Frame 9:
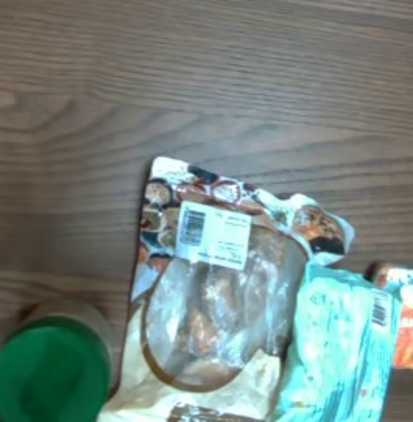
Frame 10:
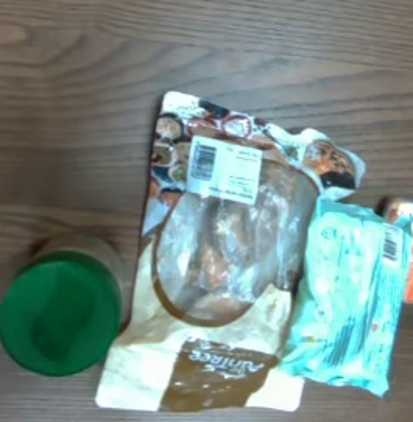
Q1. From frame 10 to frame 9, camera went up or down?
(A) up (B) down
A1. A

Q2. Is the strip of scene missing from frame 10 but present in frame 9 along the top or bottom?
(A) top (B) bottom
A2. A

